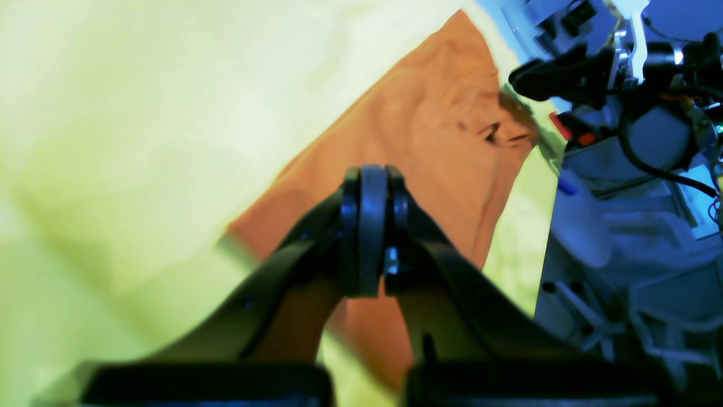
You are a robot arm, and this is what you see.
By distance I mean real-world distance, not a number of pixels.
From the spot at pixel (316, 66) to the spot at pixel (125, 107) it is 11.4 cm.
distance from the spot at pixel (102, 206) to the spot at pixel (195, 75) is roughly 7.7 cm
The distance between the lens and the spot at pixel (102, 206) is 11.0 cm.
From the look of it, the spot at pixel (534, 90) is 36.2 cm from the camera.
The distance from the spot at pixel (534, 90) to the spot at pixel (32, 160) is 42.4 cm.
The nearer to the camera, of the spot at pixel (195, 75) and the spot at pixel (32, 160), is the spot at pixel (32, 160).
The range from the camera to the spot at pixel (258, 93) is 16.8 cm.
